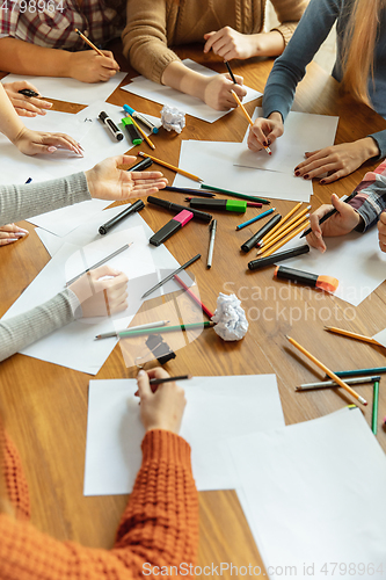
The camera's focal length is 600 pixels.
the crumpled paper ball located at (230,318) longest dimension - 7.8 centimeters
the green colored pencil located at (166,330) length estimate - 16.1 centimeters
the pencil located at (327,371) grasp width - 0.8 centimeters
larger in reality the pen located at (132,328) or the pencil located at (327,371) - the pencil
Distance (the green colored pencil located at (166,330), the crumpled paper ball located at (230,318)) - 11.2 centimeters
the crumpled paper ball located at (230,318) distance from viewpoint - 100.0 centimeters
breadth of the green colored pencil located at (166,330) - 0.8 centimeters
